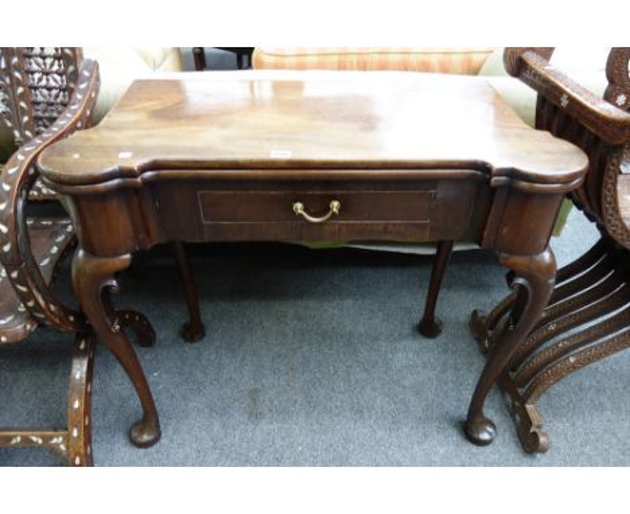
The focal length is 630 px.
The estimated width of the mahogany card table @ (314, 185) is 33.8 inches.
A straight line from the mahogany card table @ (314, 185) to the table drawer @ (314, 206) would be 1.5 inches long.
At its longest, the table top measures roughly 35.2 inches.
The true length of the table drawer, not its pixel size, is 14.6 inches.
